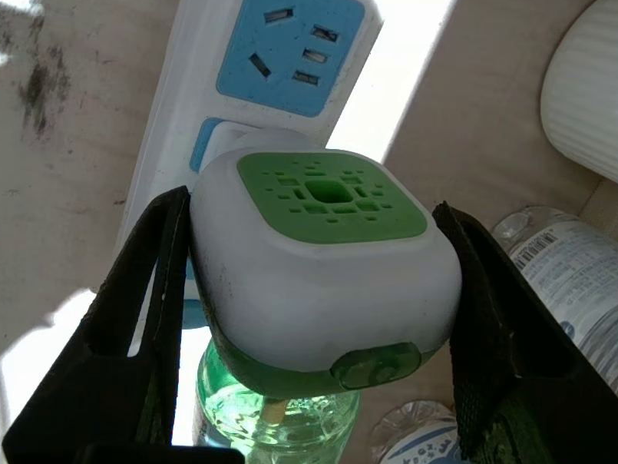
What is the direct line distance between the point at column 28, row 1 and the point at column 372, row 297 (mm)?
about 153 millimeters
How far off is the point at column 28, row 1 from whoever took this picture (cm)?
about 15.9 centimeters
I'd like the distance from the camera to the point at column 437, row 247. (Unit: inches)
about 4.1 inches
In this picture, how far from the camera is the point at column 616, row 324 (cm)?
about 23.0 centimeters
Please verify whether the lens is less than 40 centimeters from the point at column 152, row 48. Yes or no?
yes
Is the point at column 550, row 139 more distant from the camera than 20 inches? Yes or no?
no
